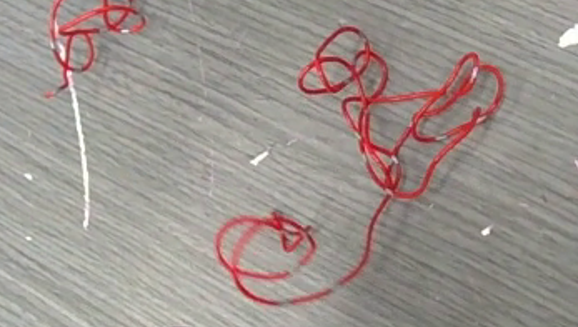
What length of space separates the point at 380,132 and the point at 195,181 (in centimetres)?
6.7

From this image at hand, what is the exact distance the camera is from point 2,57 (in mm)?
284

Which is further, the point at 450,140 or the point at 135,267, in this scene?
the point at 135,267

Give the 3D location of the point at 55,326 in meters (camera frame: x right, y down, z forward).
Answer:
(-0.088, 0.062, 0.272)

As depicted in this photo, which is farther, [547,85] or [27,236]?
[27,236]

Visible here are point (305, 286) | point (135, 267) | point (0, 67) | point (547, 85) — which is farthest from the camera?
point (0, 67)

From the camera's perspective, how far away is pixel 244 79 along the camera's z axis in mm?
251

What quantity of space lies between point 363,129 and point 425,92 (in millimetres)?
23

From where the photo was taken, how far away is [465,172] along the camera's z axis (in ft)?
0.73

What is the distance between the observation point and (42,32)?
0.28 metres

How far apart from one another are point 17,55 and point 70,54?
2.3cm

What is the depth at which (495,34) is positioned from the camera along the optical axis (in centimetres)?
22.3

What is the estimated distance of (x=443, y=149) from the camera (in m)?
0.23

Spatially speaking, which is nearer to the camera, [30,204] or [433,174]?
[433,174]

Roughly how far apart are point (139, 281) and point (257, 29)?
3.85 inches

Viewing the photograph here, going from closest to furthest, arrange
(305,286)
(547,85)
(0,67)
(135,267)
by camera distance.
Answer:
1. (547,85)
2. (305,286)
3. (135,267)
4. (0,67)

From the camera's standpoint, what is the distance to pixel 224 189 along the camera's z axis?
9.88 inches

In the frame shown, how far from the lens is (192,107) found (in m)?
0.26

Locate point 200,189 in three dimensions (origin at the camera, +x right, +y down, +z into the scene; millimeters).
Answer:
(-30, 10, 254)

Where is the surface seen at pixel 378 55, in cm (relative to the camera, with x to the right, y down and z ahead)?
(2.9, -3.4, 23.5)

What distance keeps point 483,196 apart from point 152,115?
0.12m

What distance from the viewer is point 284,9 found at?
0.810 feet
